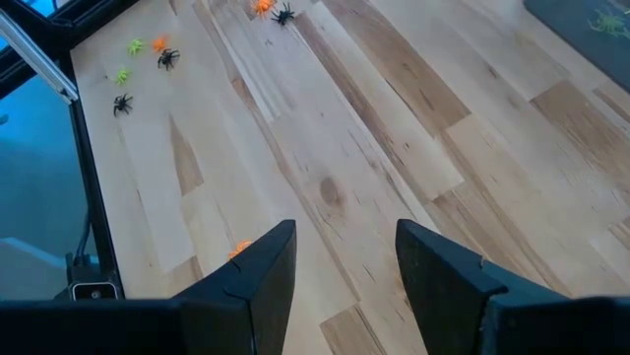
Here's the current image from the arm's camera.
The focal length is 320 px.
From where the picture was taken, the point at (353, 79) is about 34.6 centimeters away.
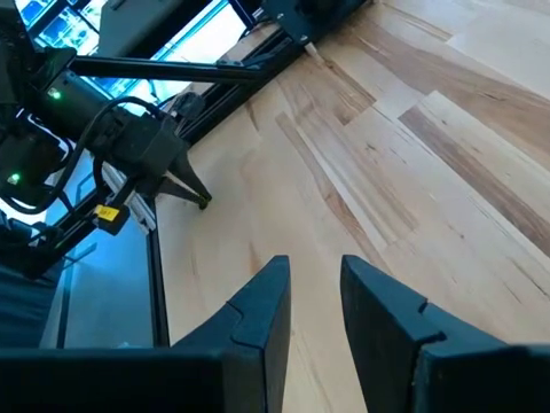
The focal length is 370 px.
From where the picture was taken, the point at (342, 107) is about 42.1 centimeters away.
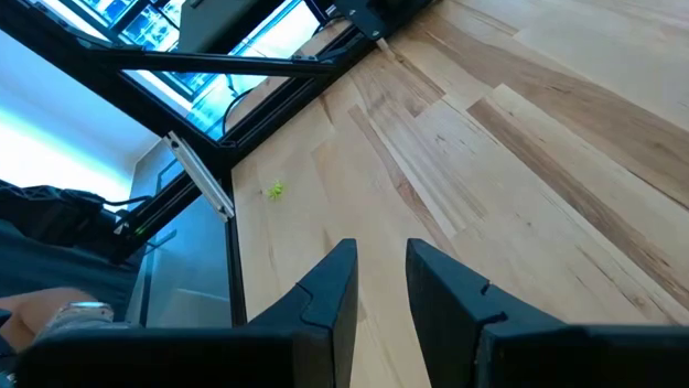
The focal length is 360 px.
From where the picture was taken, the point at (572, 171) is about 27.0 centimeters away.
